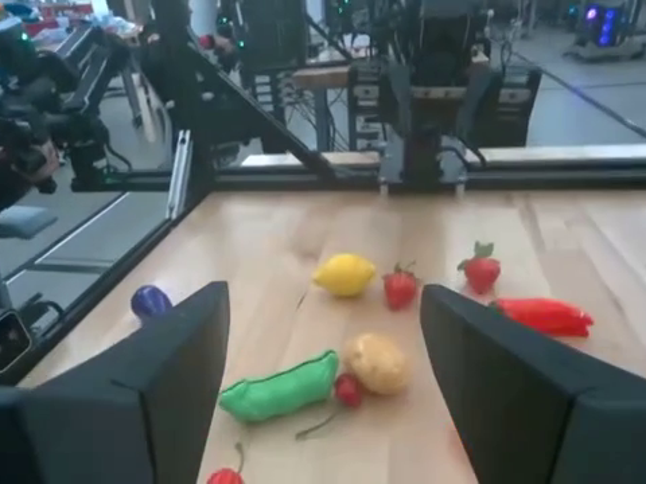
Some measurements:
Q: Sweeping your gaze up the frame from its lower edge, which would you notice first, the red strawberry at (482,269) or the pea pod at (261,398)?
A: the pea pod
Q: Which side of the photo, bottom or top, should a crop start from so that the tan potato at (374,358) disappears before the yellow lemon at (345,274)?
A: bottom
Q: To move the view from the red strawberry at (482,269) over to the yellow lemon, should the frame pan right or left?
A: left
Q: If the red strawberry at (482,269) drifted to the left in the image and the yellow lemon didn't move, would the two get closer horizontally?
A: yes
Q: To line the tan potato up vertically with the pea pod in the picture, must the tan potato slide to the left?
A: yes
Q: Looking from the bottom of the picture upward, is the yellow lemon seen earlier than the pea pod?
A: no
